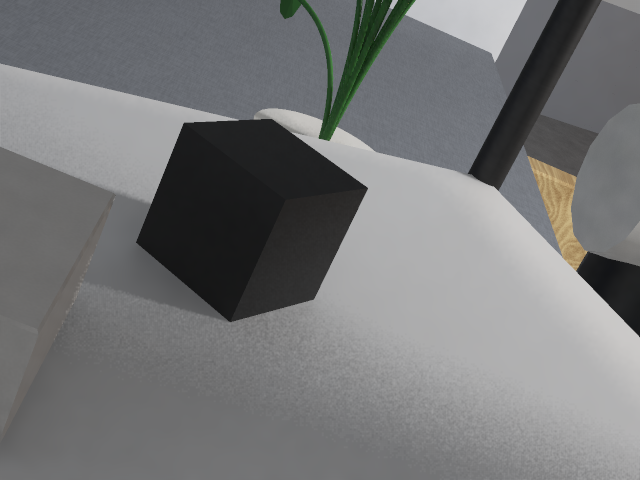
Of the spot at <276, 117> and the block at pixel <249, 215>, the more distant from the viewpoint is the spot at <276, 117>.
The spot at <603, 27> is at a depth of 4.35 m.
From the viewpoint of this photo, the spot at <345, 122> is 1.17 m away.
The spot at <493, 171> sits 0.60 m from the camera.
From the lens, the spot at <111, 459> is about 0.29 m away.
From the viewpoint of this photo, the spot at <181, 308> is 0.36 m away.
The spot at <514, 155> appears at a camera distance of 0.60 m.
